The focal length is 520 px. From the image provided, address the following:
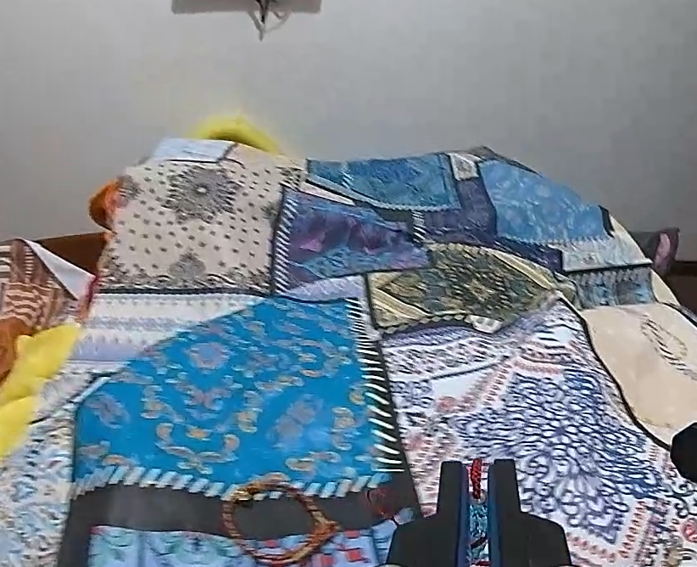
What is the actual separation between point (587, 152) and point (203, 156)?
54.98 inches

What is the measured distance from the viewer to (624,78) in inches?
59.45

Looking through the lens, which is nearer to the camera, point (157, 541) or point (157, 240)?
point (157, 541)

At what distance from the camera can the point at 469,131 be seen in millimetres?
1570

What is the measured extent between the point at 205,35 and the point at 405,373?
129.9 centimetres

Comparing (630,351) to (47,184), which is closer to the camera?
(630,351)

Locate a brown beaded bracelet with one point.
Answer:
(277, 524)

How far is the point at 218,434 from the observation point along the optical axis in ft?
1.082

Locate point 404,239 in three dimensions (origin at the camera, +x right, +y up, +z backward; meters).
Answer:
(0.080, 0.063, -0.746)

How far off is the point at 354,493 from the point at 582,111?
1.647 meters

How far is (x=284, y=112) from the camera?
1468 millimetres

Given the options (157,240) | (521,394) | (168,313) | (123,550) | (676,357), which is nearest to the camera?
(123,550)

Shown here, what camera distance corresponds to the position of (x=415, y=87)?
4.856 ft

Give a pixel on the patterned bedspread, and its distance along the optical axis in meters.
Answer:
[277,393], 0.357 meters

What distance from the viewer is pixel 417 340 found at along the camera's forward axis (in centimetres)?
40.5

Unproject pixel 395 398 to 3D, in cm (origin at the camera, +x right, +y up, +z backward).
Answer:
(3.2, -8.0, -36.0)

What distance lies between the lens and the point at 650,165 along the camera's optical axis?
1690 millimetres

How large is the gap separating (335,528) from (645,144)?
187.1 cm

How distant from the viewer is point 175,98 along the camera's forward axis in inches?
54.86
